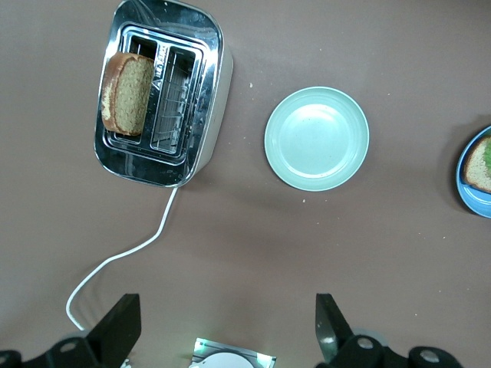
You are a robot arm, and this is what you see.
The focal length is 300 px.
how far away is the toaster from the gripper's fingertips in x, y and z? use cm and camera axes x right, y down, z forward, measuring from the fingertips. Answer: (-8.4, -25.9, 21.4)
Roughly where is the bread slice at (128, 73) relative to the camera, in cm? Use x right, y down, z forward for the axes and give x, y, z. Answer: (-14.9, -14.2, 36.8)
